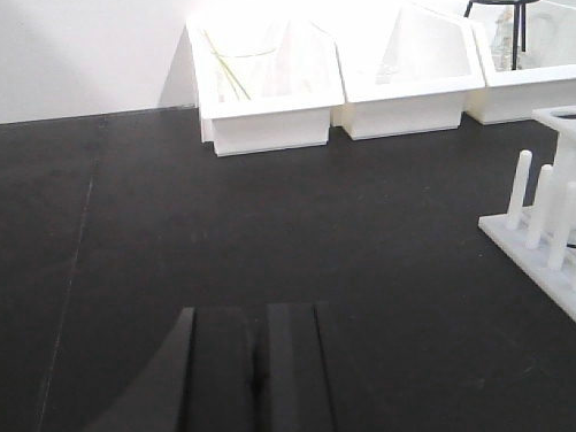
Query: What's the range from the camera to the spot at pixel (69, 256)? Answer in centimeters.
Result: Roughly 45.3 cm.
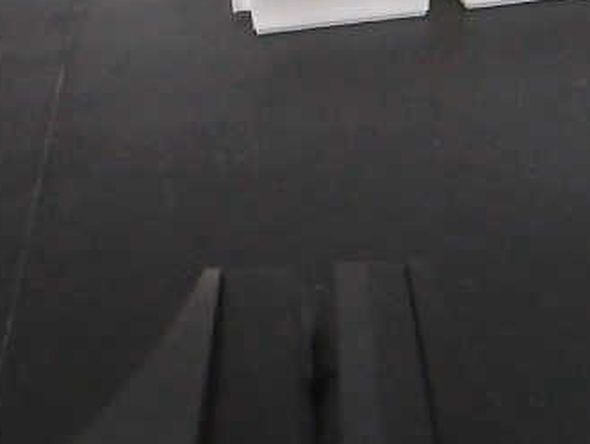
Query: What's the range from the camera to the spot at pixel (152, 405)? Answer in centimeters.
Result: Roughly 8.9 cm.
